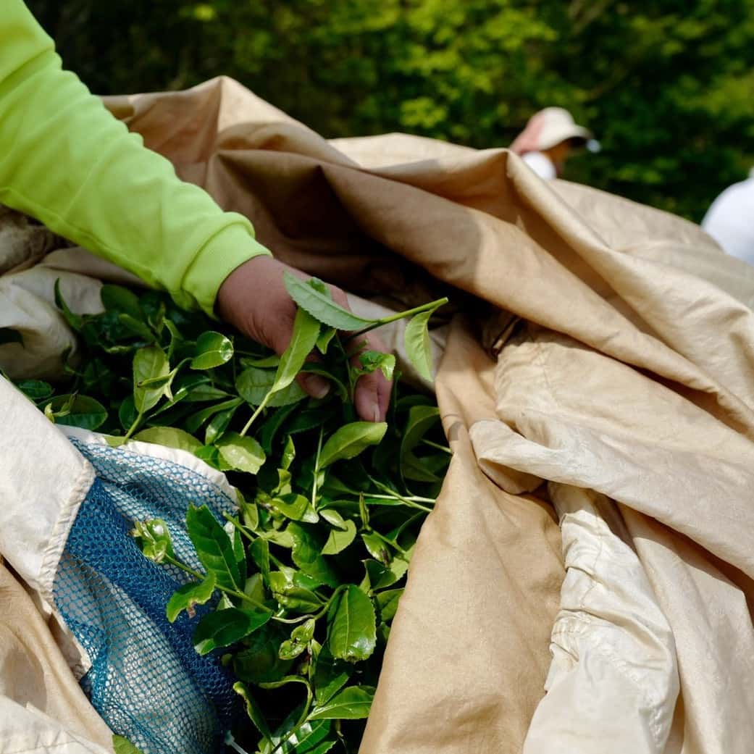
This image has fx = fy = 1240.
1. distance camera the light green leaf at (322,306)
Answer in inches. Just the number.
43.8
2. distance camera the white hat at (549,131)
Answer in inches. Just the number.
139.4
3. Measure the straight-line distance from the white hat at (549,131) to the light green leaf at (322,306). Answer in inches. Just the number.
101.2
